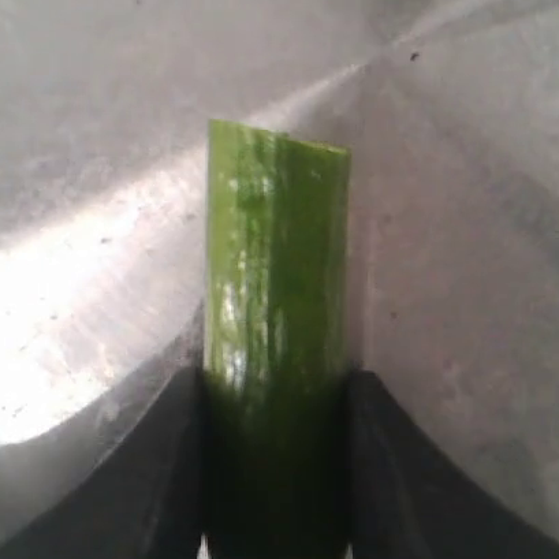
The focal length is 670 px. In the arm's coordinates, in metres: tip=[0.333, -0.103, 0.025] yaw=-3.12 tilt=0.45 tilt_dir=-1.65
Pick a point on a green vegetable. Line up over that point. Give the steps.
Green vegetable: pixel (278, 258)
Spot straight below the gripper: (275, 421)
Gap right in the picture ≈ 0.000 m
Gap up in the picture ≈ 0.028 m
Picture right, in the arm's axes = (cos(yaw), sin(yaw)) = (cos(-3.12), sin(-3.12)) = (-1.000, -0.022)
Picture up, in the arm's axes = (-sin(yaw), cos(yaw)) = (0.022, -1.000)
Move = gap right × picture right + gap up × picture up = 0.000 × (-1.000, -0.022) + 0.028 × (0.022, -1.000) = (0.001, -0.028) m
Goal = tip + move = (0.333, -0.103) + (0.001, -0.028) = (0.334, -0.131) m
Length of the move = √(0.001² + (-0.028)²) = 0.028 m
Lined up before the move (within 0.02 m)? 0.028 ≥ 0.02, so no
